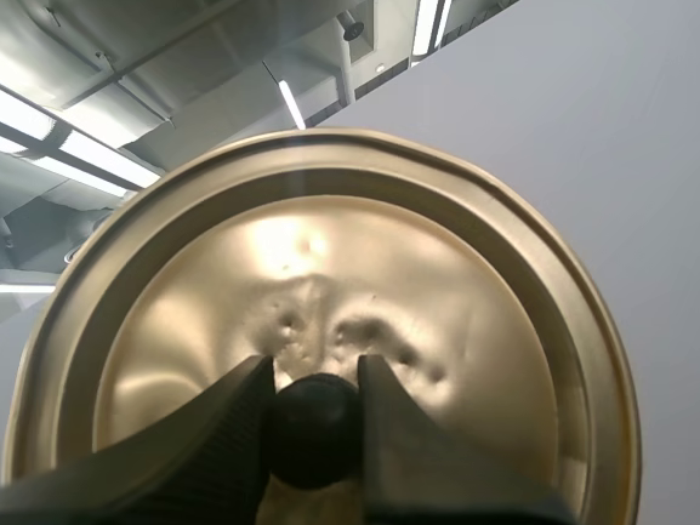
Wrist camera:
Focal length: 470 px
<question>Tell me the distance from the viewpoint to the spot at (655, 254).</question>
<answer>Approximately 34.2 cm.</answer>
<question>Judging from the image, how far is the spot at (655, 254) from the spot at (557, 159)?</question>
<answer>Approximately 10.4 cm.</answer>
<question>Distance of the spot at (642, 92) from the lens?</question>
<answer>Approximately 37.6 cm.</answer>
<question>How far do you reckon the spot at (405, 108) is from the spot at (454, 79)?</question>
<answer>Approximately 4.9 cm.</answer>
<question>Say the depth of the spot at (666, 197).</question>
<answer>Approximately 35.2 cm.</answer>
